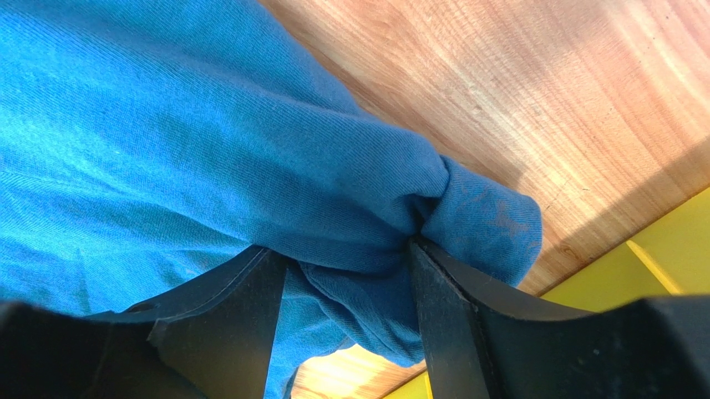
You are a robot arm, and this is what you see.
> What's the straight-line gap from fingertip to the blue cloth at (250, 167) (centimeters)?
5.3 cm.
